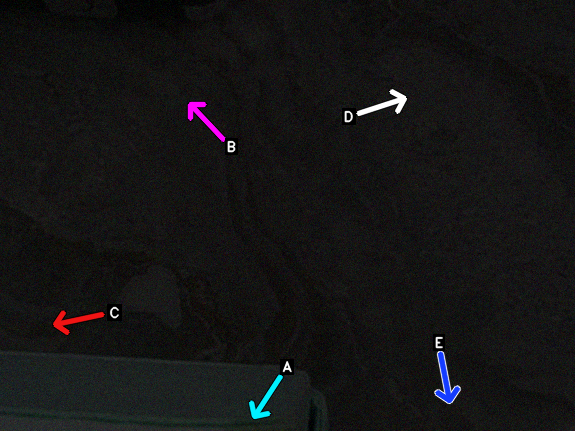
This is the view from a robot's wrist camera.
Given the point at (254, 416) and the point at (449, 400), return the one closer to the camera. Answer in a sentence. Between the point at (254, 416) and the point at (449, 400), the one that comes first in depth is the point at (254, 416).
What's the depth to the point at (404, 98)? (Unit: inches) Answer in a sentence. The distance between the lens and the point at (404, 98) is 10.4 inches.
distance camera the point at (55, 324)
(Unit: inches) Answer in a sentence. The estimated depth of the point at (55, 324) from the camera is 9.2 inches.
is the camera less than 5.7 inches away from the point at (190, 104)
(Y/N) N
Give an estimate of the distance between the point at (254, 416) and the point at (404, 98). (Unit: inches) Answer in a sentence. Measured point to point, the point at (254, 416) and the point at (404, 98) are 7.6 inches apart.
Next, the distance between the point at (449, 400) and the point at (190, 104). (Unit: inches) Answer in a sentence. As the crow flies, the point at (449, 400) to the point at (190, 104) is 5.2 inches.
